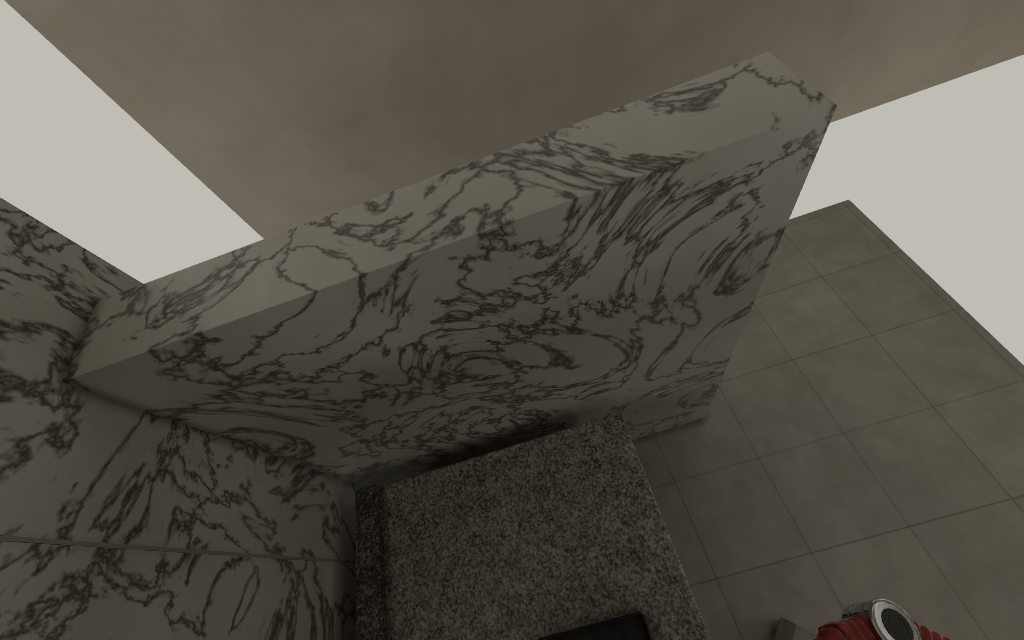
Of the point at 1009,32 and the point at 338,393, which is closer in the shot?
the point at 338,393

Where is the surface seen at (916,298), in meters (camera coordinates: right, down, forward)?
(2.351, -0.125, 2.436)

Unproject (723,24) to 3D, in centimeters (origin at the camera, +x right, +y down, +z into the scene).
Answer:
(125.7, -175.6, 249.1)

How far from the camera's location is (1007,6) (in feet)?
9.210

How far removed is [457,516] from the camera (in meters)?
1.623

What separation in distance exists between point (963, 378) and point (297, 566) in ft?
10.562

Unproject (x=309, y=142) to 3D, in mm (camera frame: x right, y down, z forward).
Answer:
(-1214, -1064, 2512)

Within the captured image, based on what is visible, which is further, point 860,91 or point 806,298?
point 860,91

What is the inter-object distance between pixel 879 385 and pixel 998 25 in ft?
9.360

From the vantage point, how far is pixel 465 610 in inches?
57.25

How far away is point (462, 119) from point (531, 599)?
2521 millimetres

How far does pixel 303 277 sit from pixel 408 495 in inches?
44.05

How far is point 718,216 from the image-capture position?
1007 millimetres

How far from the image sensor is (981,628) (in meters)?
1.706

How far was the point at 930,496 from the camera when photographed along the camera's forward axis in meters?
1.960

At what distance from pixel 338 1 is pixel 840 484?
338.8 cm

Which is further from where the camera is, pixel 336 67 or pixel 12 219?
pixel 336 67

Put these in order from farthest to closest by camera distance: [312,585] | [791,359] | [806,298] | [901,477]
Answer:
[806,298]
[791,359]
[901,477]
[312,585]

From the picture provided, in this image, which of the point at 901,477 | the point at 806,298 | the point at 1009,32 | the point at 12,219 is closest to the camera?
the point at 12,219

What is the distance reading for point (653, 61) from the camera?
257.7cm

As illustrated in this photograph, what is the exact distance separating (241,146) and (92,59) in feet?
2.143

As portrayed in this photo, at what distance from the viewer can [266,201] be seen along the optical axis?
2758 millimetres

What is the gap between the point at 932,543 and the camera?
187.5 cm
